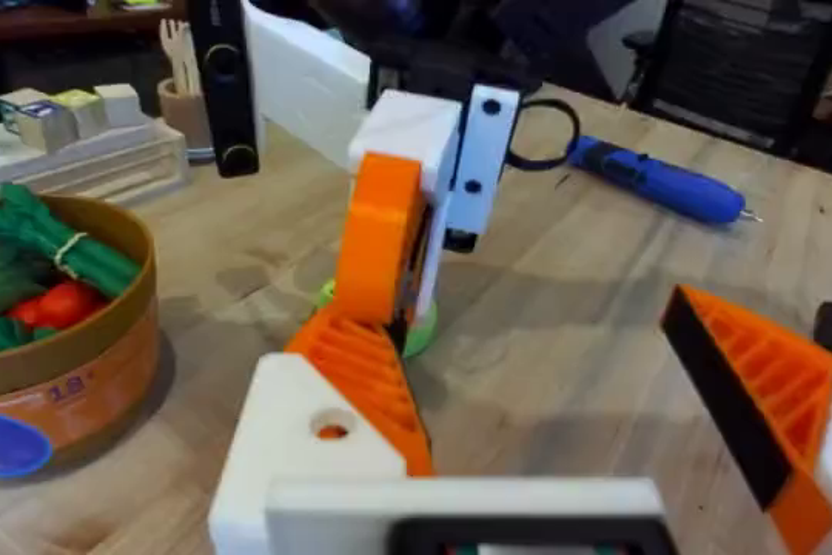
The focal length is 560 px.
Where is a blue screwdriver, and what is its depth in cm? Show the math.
Location: (654, 174)
Edge pixels: (576, 148), (744, 215)
Apparent span = √((744 − 576)² + (215 − 148)²) = 181 px
Actual span ≈ 19.8 cm
Depth = focal length × actual span / apparent span = 560 × 19.8 / 181 = 61.3 cm
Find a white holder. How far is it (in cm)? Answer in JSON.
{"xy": [96, 170], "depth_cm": 48.7}
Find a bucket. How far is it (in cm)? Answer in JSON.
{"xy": [53, 363], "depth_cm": 24.9}
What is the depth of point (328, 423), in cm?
10.7
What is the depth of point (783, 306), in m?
0.516
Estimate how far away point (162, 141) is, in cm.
51.3
